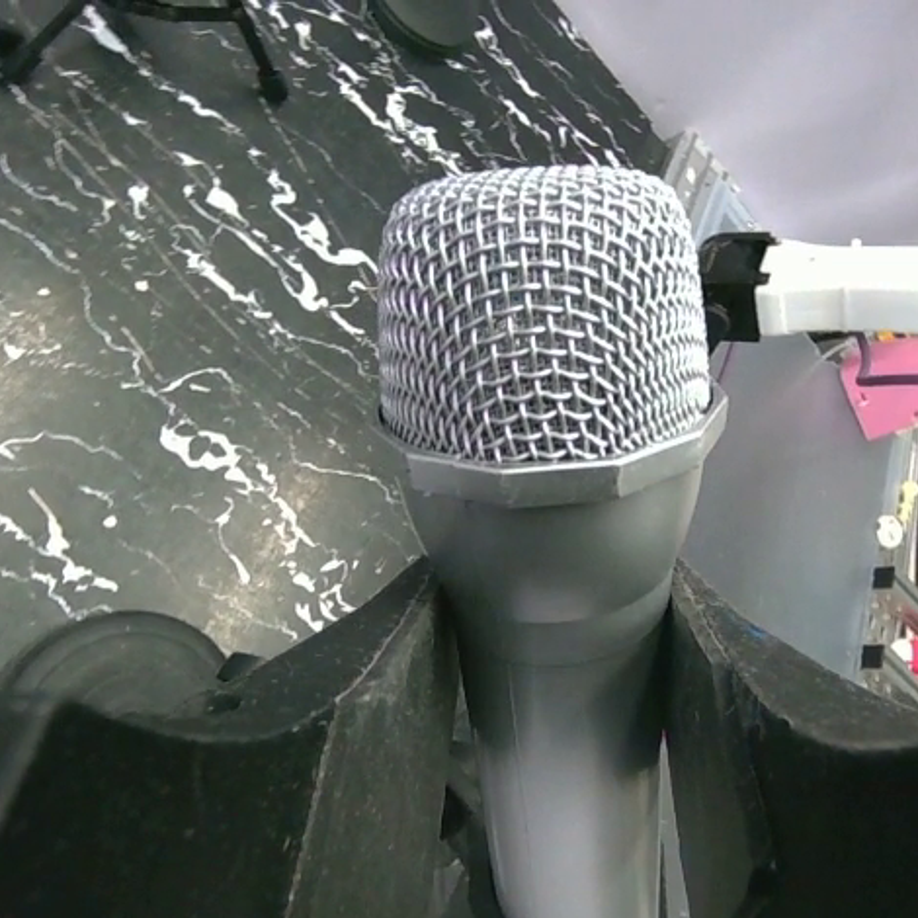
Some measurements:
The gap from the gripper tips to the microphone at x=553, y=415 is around 57 millimetres.
